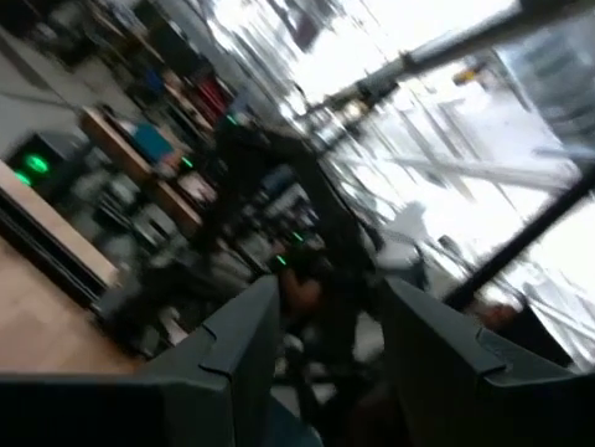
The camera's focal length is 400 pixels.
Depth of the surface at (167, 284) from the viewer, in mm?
about 636 millimetres
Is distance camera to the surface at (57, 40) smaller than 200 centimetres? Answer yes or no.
no
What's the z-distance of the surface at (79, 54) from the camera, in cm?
about 477.5 centimetres
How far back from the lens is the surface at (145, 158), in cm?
about 176.0 centimetres
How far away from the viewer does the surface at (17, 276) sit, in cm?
about 56.6 centimetres
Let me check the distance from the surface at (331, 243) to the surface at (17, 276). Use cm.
about 44.8 centimetres
